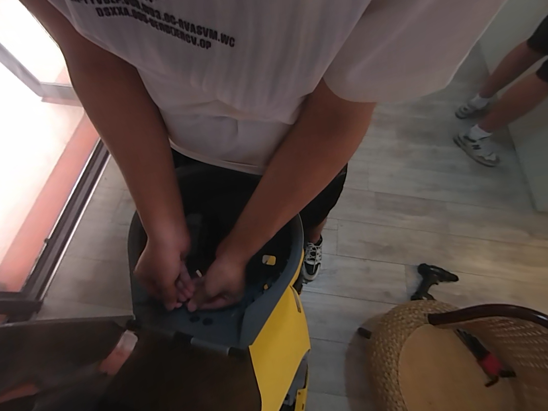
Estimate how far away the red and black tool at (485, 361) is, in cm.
79.8
